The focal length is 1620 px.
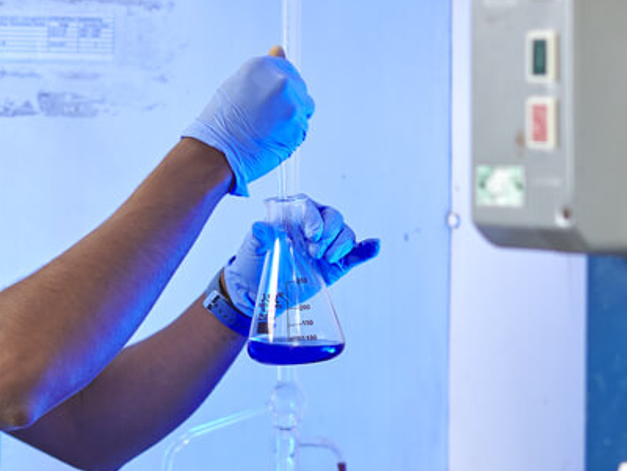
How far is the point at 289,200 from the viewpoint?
1.71 metres

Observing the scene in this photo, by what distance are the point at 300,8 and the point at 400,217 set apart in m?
0.30

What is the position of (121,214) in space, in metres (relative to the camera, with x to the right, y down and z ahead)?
(-0.17, -0.02, 1.42)

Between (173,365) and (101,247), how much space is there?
0.38 meters

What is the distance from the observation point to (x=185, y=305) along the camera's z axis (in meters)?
2.09

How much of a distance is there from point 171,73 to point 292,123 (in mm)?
485

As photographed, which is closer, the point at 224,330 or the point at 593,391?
the point at 593,391

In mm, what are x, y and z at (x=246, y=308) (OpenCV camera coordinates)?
(-70, 77, 1706)

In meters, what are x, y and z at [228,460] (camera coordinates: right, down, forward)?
(-0.11, 0.29, 2.09)

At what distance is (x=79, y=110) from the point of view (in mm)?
2029

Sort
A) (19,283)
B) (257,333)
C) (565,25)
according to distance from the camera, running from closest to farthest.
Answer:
(565,25)
(19,283)
(257,333)

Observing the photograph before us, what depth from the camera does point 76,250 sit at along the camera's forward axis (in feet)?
4.50

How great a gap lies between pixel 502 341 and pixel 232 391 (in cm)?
37

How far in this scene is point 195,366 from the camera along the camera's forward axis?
5.68 ft

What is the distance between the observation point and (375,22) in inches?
84.0

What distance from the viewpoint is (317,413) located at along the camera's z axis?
2101mm

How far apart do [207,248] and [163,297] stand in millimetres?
84

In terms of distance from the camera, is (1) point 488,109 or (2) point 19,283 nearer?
(1) point 488,109

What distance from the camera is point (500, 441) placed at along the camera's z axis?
2.18 m

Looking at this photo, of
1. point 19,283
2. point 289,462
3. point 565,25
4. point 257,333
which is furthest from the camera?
point 289,462

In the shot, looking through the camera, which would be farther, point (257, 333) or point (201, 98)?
point (201, 98)

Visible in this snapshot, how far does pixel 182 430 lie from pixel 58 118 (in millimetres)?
425

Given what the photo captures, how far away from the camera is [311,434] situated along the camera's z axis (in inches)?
82.7
